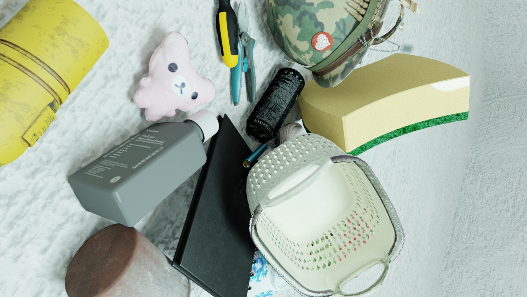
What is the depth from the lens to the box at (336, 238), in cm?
80.5
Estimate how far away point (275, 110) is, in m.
0.596
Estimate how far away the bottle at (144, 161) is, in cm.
42.9
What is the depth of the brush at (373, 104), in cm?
66.3
